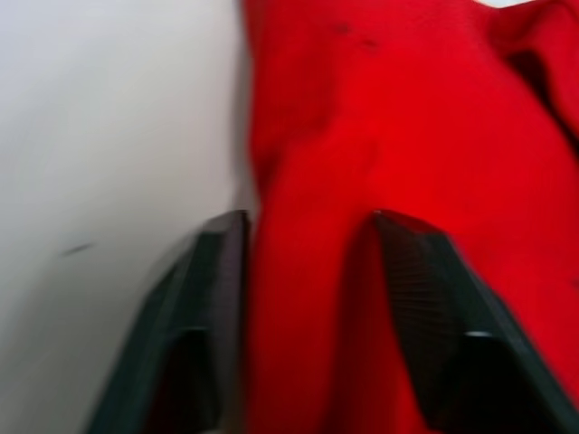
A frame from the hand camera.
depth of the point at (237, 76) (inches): 5.3
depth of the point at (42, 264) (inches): 3.5
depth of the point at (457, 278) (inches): 2.6
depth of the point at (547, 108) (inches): 6.6
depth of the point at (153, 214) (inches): 4.1
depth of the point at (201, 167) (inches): 4.5
